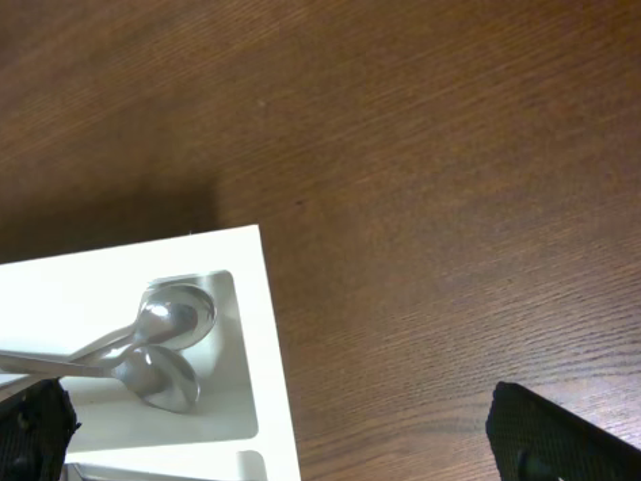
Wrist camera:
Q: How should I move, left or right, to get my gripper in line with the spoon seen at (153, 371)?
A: Left.
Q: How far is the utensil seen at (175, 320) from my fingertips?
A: 7.4 in.
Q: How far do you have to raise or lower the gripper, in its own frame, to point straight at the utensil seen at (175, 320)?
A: Down 3.4 in.
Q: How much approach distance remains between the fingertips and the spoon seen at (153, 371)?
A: 5.7 in.
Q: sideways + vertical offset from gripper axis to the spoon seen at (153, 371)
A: Left 3.0 in / down 4.6 in.
